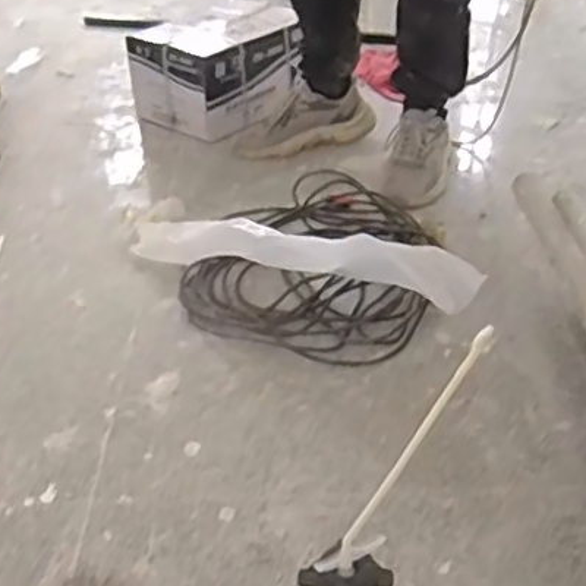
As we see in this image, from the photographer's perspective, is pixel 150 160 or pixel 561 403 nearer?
pixel 561 403

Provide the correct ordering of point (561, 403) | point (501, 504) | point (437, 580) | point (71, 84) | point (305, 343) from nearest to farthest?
point (437, 580)
point (501, 504)
point (561, 403)
point (305, 343)
point (71, 84)

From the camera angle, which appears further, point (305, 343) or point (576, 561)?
point (305, 343)

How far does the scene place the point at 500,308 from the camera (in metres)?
1.32

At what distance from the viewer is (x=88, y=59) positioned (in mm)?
2332

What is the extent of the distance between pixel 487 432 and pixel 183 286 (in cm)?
54.1

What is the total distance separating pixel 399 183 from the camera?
5.180ft

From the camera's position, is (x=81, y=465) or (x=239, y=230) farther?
(x=239, y=230)

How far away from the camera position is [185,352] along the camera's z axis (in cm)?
123.3

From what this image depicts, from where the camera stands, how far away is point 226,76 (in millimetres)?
1799

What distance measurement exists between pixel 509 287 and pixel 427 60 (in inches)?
18.79

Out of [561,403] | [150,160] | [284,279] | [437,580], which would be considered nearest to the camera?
[437,580]

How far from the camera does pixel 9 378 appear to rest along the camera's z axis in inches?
47.02

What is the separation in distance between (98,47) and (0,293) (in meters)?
1.25

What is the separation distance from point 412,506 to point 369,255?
42.3 centimetres

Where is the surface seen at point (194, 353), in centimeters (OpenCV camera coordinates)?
(-14.7, 9.0, 122.8)

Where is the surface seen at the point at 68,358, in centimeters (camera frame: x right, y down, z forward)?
(-33.4, 9.7, 123.2)

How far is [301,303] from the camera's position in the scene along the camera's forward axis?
1285mm

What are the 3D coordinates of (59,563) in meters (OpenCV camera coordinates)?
(-0.262, 0.304, 0.929)

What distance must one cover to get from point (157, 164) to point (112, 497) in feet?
3.04

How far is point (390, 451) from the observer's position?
1.06m

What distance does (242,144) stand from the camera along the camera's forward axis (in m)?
1.78

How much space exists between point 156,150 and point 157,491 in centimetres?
100.0
